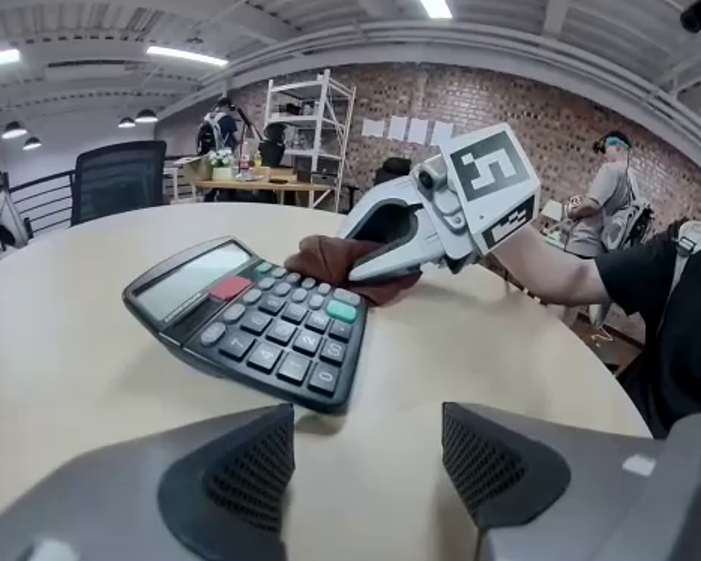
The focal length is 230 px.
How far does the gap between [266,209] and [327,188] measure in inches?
39.35

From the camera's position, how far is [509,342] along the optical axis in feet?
0.686

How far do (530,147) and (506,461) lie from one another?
3.023m

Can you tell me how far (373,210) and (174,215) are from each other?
1.632 ft

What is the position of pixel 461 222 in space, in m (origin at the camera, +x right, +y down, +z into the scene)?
(0.089, -0.048, 0.169)

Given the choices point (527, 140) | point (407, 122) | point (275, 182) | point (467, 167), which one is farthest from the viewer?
point (407, 122)

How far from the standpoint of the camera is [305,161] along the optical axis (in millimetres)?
3128

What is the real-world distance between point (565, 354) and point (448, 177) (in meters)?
0.252

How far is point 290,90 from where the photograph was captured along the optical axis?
2576 millimetres

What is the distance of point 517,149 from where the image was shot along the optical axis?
13.0 centimetres

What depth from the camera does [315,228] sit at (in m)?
0.482

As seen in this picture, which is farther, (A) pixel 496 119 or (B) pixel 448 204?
(A) pixel 496 119

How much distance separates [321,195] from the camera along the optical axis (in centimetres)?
298.5

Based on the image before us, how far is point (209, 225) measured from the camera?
1.392ft

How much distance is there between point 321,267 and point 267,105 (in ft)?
12.211

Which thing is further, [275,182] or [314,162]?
[314,162]

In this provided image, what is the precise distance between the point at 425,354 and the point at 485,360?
63mm

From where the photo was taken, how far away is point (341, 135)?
9.336ft

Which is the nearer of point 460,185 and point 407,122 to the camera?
point 460,185

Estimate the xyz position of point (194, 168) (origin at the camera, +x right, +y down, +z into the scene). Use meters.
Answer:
(-0.968, -0.699, 1.201)

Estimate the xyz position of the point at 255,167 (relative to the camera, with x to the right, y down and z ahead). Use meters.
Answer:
(-0.821, -0.982, 1.809)

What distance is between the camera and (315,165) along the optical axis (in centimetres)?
262.1

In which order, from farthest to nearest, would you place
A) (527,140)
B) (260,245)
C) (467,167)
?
1. (527,140)
2. (260,245)
3. (467,167)
